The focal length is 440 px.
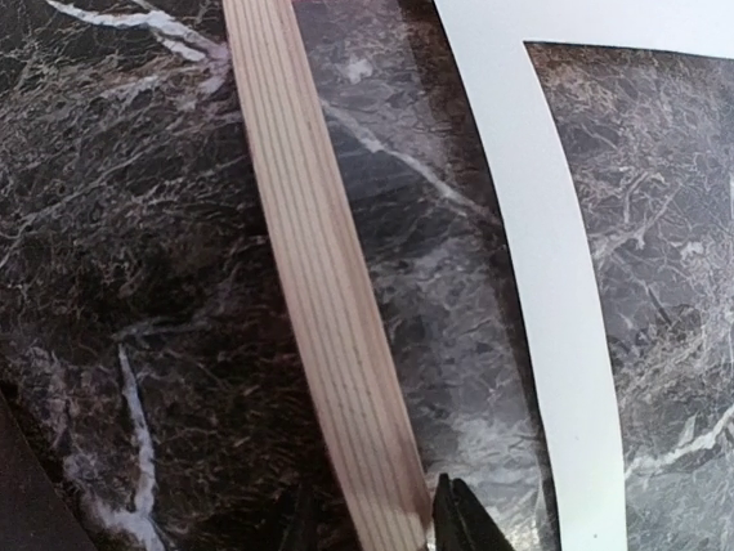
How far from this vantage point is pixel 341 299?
0.10m

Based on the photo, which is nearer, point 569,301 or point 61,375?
point 61,375

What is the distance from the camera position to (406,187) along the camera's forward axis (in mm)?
116

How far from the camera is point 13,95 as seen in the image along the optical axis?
9.8cm

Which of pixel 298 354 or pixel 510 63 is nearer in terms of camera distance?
pixel 298 354

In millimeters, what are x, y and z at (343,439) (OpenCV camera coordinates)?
(-6, 38, 98)

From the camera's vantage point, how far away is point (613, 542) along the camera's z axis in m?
0.11

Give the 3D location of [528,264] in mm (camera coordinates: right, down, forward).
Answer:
(46, -3, 120)

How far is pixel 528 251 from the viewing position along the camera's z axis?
0.12 meters

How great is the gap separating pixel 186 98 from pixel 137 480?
0.10 metres

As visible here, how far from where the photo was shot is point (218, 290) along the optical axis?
103mm

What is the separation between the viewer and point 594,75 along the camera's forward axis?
13.8cm

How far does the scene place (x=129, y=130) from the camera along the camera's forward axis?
0.342 ft

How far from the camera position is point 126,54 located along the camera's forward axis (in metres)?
0.11

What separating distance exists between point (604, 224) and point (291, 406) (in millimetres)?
109

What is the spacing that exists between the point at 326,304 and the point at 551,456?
0.258 feet

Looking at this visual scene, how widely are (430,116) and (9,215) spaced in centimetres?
12.4

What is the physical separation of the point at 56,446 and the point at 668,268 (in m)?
0.20

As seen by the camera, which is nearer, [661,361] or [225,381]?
[225,381]

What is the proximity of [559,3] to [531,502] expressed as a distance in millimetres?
177

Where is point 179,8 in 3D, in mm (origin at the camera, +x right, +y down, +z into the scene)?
(-58, -83, 112)
